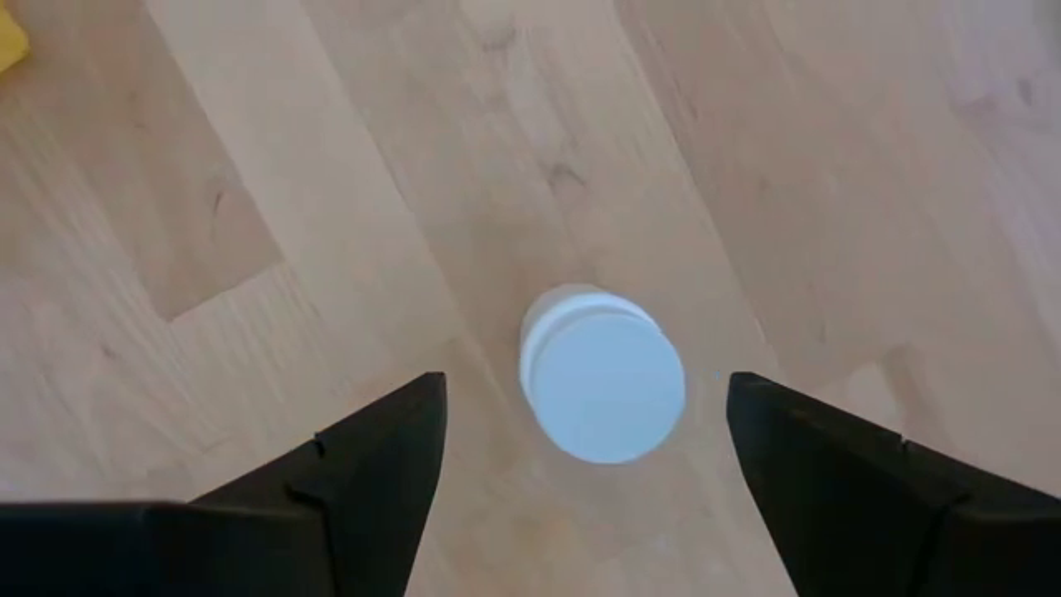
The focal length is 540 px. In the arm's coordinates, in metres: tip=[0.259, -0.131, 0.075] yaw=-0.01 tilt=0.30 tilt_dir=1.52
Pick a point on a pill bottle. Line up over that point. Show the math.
Pill bottle: pixel (600, 377)
Where the gripper would land: (580, 383)
Offset right in the image ≈ 0.005 m
Offset up in the image ≈ 0.001 m
Image right, in the arm's axes = (cos(yaw), sin(yaw)) = (cos(-0.01), sin(-0.01)) = (1.000, -0.010)
Image up, in the arm's axes = (-sin(yaw), cos(yaw)) = (0.010, 1.000)
Move = offset right × image right + offset up × image up = 0.005 × (1.000, -0.010) + 0.001 × (0.010, 1.000) = (0.005, 0.001) m
Target = tip + move = (0.259, -0.131) + (0.005, 0.001) = (0.264, -0.130) m
Length of the move = √(0.005² + 0.001²) = 0.005 m
Lined up before moving (within 0.02 m)? 0.005 < 0.02, so yes
